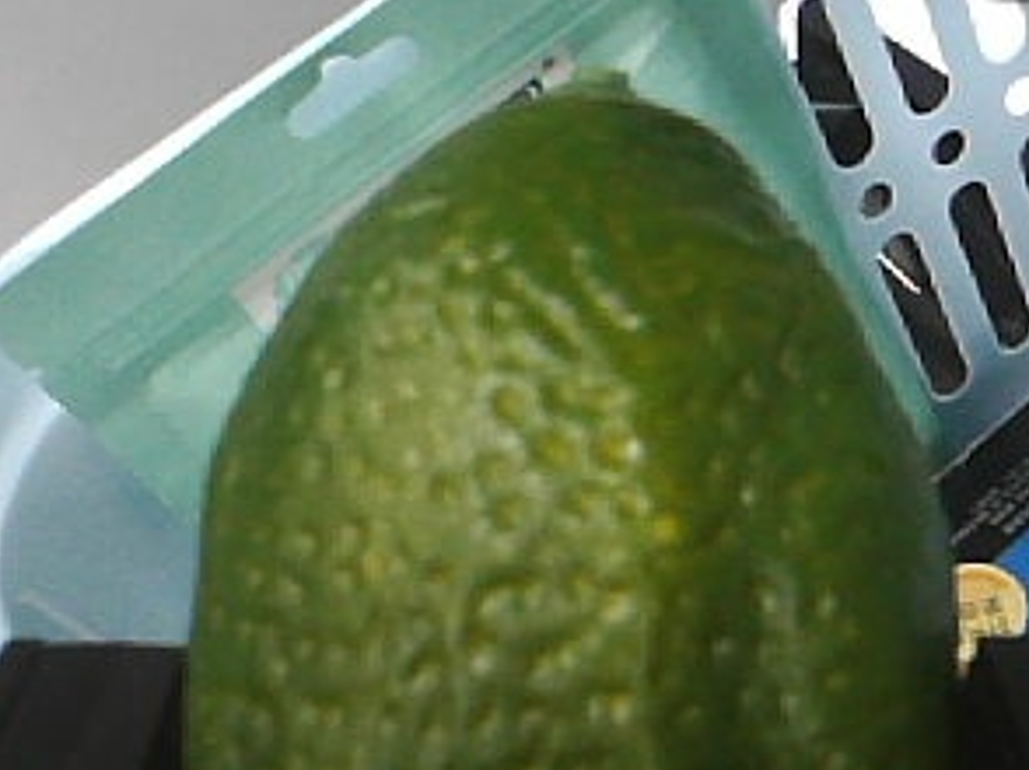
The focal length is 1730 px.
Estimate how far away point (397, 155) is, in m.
0.310
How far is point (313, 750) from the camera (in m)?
0.105
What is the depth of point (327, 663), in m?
0.106
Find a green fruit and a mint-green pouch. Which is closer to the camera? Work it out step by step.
Green fruit: pixel (568, 712), depth ≈ 10.2 cm
Mint-green pouch: pixel (141, 316), depth ≈ 30.8 cm
Compare the depths: 10.2 < 30.8
Closer: green fruit
